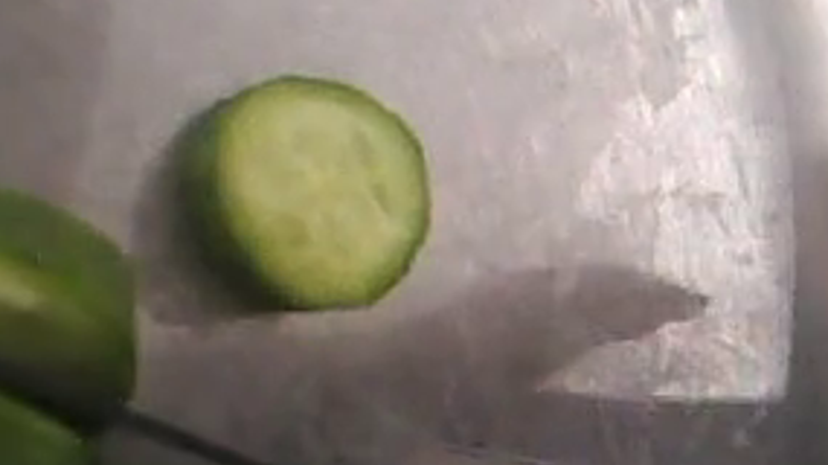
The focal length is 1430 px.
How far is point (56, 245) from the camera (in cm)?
10.5
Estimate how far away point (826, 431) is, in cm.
16.2
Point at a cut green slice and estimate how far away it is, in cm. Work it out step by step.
Position in the image: (306, 175)
Opposite edges: (190, 193), (428, 193)
Size in pixels = 428 − 190 = 238 px
Physical size ≈ 2.1 cm
Depth = focal length × physical size / size in pixels = 1430 × 2.1 / 238 = 12.6 cm
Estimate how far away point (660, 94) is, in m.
0.156
